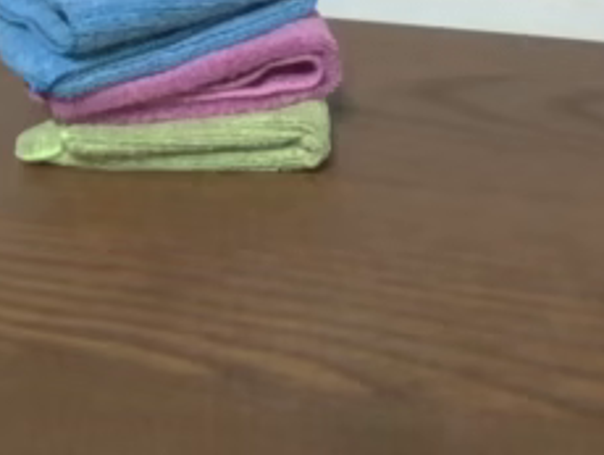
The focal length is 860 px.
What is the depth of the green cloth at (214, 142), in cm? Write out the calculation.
Actual span ≈ 15.4 cm
Edge pixels: (22, 158), (328, 133)
Span in the image = √((328 − 22)² + (158 − 133)²) = 307 px
Distance = focal length × actual span / span in the image = 860 × 15.4 / 307 = 43.1 cm
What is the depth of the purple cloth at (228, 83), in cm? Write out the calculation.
Actual span ≈ 12.5 cm
Edge pixels: (100, 123), (336, 50)
Span in the image = √((336 − 100)² + (123 − 50)²) = 247 px
Distance = focal length × actual span / span in the image = 860 × 12.5 / 247 = 43.5 cm
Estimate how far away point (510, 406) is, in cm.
31.5
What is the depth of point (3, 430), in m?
0.297
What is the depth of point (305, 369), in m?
0.328
